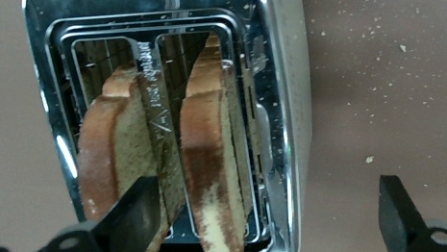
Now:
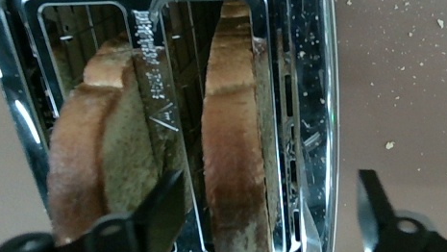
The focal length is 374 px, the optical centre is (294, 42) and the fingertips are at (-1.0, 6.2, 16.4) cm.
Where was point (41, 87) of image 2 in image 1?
[72, 102]
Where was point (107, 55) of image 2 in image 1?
[119, 75]
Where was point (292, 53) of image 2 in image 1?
[249, 68]
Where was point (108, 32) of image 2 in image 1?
[121, 60]
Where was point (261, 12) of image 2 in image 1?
[227, 40]
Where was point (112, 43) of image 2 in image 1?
[123, 67]
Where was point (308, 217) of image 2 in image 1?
[273, 201]
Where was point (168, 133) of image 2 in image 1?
[165, 135]
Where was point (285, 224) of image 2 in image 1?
[256, 210]
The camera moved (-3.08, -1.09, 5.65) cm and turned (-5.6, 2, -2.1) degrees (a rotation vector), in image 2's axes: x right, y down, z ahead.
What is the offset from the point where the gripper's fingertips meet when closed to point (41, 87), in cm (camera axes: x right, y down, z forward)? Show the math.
Same point in image 1: (72, 102)
Lens distortion: small
With the camera's turn undone = (72, 102) rotated by (5.6, -2, 2.1) degrees = (55, 57)
Shift in y = 57 - 87 = -30 px
Pixels from centre = 57 - 42 = 15 px
Depth = (focal length * move down - pixels from centre * move ahead) / shift = (374 * (-1.09) - 15 * 5.65) / (-30) = (-407.66 - 84.75) / (-30) = -492.41 / (-30) = 16.4 cm
Right of the camera = (x - centre x) * depth / focal length = (41 - 294) * 16.4 / 374 = -11.1 cm
Down from the camera = (y - centre y) * depth / focal length = (87 - 42) * 16.4 / 374 = 2.0 cm
From the fingertips = (right, down, depth) - fingertips = (-11.1, 2.0, 16.4) - (-1.0, 6.2, 16.4) = (-10.1, -4.2, 0.0) cm
Would the fingertips close on that exact spot? no
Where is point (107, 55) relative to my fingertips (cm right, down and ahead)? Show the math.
Same point in image 1: (119, 75)
Lens distortion: small
With the camera's turn undone = (119, 75) rotated by (5.6, -2, 2.1) degrees = (103, 32)
Shift in y = 32 - 55 = -23 px
Pixels from centre = 32 - 42 = -10 px
Depth = (focal length * move down - pixels from centre * move ahead) / shift = (374 * (-1.09) - (-10) * 5.65) / (-23) = (-407.66 - (-56.5)) / (-23) = -351.16 / (-23) = 15.3 cm
Right of the camera = (x - centre x) * depth / focal length = (107 - 294) * 15.3 / 374 = -7.6 cm
Down from the camera = (y - centre y) * depth / focal length = (55 - 42) * 15.3 / 374 = 0.5 cm
From the fingertips = (right, down, depth) - fingertips = (-7.6, 0.5, 15.3) - (-1.0, 6.2, 16.4) = (-6.6, -5.7, -1.1) cm
Would the fingertips close on that exact spot? no
